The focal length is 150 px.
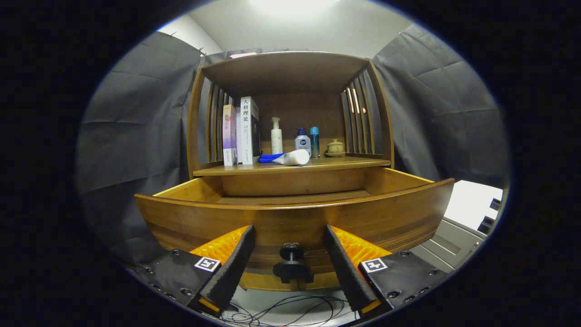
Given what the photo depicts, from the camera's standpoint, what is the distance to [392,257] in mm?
61

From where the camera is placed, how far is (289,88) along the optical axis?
1.901 feet

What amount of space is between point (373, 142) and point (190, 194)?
0.548 metres

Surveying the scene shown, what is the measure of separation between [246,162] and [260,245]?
0.378 metres

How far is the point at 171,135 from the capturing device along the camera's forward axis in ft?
2.210

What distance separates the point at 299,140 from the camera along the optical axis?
1.842 ft

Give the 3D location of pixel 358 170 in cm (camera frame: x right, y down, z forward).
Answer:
(20.6, 0.4, 44.4)

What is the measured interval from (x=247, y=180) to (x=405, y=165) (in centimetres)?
106.5

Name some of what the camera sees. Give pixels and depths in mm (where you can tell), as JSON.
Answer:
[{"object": "cables", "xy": [290, 308]}, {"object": "small lidded cup", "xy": [335, 147], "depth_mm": 579}, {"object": "pump bottle", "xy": [276, 136], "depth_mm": 563}, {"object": "tabletop", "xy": [290, 165], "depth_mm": 355}, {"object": "drawer already stand books", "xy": [241, 130], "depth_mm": 462}]

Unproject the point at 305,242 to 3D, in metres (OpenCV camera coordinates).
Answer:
(0.013, 0.091, 0.142)

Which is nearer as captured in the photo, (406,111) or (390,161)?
(390,161)

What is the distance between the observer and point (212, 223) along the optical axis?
13.8cm

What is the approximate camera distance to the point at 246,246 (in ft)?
0.361

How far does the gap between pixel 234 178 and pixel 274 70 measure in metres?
0.450

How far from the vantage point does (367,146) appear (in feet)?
1.548

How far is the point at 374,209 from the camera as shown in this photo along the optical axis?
0.137 m

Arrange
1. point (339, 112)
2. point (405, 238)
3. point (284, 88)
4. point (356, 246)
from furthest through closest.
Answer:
point (339, 112) > point (284, 88) > point (405, 238) > point (356, 246)

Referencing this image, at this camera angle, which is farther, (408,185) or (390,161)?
(390,161)
